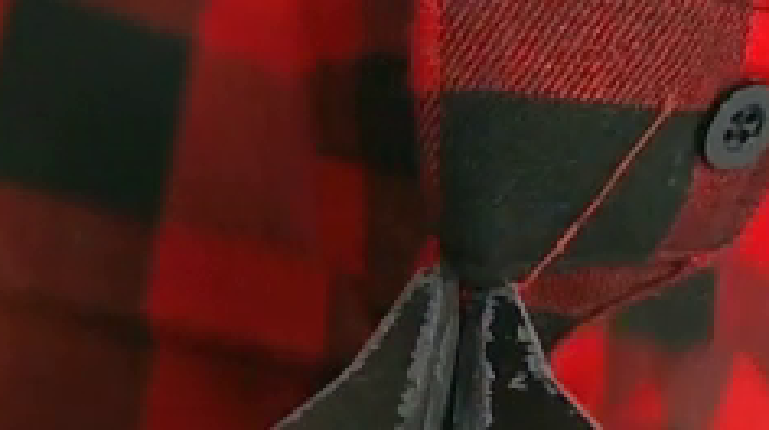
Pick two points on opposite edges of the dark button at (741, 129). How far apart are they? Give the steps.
Actual size ≈ 1.0 cm
Opposite edges: (722, 167), (763, 86)
Size in pixels = √((763 - 722)² + (167 - 86)²) = 91 px
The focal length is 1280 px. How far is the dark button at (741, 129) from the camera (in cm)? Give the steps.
Depth = focal length × actual size / size in pixels = 1280 × 1.0 / 91 = 14.1 cm
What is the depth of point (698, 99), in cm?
14.2
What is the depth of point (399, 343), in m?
0.117
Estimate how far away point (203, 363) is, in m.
0.257
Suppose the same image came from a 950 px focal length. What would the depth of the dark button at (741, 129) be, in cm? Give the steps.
Depth = focal length × actual size / size in pixels = 950 × 1.0 / 91 = 10.4 cm
